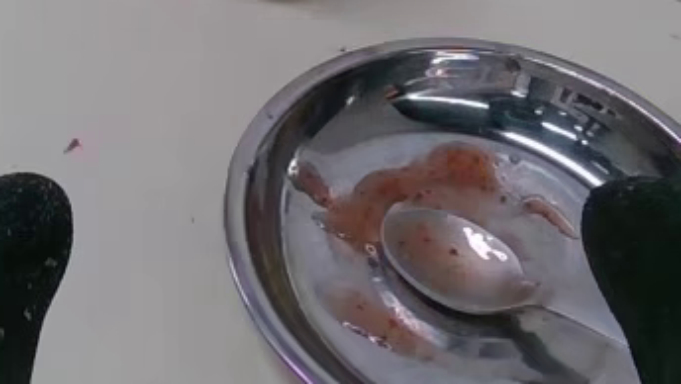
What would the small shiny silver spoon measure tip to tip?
45 mm
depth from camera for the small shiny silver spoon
215 mm
